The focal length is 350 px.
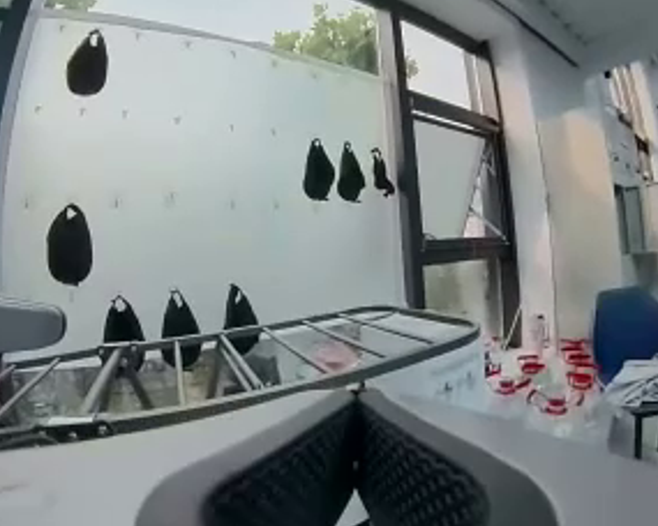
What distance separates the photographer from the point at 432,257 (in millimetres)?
1764

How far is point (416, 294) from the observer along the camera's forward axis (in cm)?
165.3

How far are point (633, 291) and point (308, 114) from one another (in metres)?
1.749

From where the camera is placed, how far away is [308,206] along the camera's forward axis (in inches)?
57.93

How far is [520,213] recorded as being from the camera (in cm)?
204.6

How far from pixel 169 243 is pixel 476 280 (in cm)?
182.4

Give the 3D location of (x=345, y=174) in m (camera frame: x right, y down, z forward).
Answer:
(0.071, -0.406, 1.559)

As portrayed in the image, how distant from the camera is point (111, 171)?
1.094 m

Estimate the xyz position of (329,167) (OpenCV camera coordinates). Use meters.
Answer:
(-0.004, -0.427, 1.520)

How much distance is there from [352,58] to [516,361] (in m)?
1.748

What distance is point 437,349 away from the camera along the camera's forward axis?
570 mm

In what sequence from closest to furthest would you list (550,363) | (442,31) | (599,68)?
(550,363), (442,31), (599,68)

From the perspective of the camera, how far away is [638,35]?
1.917m

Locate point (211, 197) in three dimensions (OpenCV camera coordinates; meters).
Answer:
(-0.443, -0.240, 1.271)

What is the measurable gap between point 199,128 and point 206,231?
0.397m

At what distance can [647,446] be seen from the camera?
1.241m

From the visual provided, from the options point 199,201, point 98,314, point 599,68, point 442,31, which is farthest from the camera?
point 599,68

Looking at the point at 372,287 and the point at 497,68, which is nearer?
the point at 372,287

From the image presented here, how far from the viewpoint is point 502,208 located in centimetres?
211.2

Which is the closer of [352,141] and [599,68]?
[352,141]

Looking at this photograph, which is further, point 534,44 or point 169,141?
point 534,44

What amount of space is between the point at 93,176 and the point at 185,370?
2.425 feet

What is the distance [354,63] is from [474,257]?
1.283 metres
